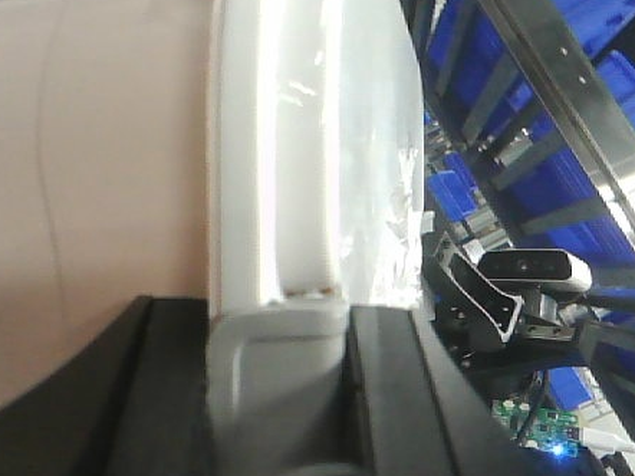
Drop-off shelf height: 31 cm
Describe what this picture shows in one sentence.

A blurry tan surface and a white, partly see-through item fill the close foreground near dark gripper parts, with blue bins on metal racking, black equipment and a green circuit board at the right.

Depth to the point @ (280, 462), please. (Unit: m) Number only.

0.093

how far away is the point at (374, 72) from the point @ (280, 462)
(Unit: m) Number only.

0.081

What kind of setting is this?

An indoor workspace with storage racks

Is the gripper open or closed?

It's hard to tell, because the gripper parts are blurry and mostly hidden up close.

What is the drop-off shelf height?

31 cm

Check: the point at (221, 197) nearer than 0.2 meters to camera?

yes

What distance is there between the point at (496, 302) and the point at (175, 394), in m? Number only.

0.346

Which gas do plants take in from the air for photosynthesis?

Carbon dioxide

